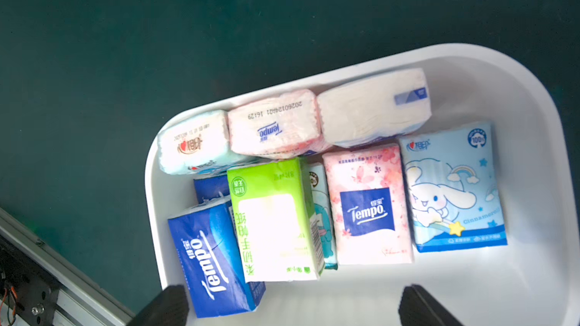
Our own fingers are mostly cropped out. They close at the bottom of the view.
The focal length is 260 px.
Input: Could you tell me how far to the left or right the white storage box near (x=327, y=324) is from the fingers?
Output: 2.8 cm right
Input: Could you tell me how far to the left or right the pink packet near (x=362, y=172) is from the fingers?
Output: 5.0 cm right
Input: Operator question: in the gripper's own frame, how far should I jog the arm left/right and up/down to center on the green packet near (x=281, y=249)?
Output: 0.6 cm left, then 3.5 cm down
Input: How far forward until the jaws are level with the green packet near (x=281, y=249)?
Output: 6.3 cm
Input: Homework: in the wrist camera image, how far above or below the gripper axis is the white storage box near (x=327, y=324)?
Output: 10.3 cm down
